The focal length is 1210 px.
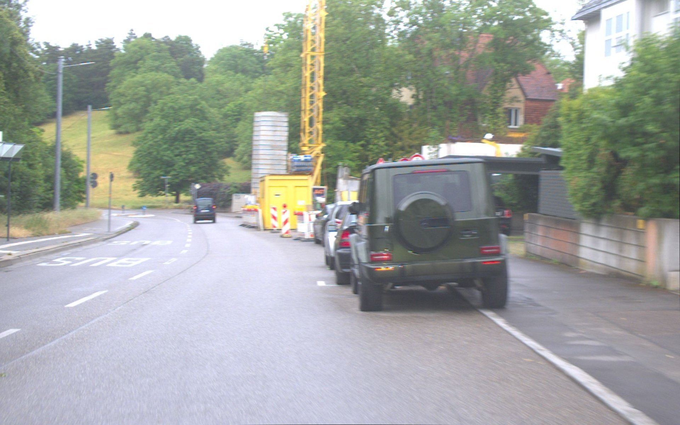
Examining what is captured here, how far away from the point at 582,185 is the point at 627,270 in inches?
96.7

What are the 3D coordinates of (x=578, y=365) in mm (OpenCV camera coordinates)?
(2144, 1387, 10790)

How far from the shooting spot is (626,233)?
20867mm

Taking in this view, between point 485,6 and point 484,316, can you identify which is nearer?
point 484,316

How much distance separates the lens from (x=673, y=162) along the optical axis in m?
18.9

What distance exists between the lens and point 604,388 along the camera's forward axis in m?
9.45

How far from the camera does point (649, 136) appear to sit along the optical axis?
18172mm

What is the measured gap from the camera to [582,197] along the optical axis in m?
22.9

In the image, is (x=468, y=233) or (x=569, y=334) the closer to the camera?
(x=569, y=334)

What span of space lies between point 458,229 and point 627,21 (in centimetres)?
2844

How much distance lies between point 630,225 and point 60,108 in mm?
60515

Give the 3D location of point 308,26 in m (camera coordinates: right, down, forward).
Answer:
(-1.89, -11.78, 78.95)

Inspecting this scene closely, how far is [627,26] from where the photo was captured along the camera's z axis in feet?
136

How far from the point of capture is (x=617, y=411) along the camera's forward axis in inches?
332

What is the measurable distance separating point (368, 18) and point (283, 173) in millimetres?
12994

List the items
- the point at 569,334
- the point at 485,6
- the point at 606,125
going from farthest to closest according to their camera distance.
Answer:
1. the point at 485,6
2. the point at 606,125
3. the point at 569,334

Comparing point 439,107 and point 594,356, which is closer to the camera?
point 594,356

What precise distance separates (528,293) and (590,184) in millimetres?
4517

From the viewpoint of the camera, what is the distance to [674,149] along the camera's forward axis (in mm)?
18300

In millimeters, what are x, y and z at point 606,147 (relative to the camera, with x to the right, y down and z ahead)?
(4740, -1061, 21377)

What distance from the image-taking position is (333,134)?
7710cm

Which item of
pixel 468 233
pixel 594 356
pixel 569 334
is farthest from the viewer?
pixel 468 233

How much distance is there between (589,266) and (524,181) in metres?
25.1
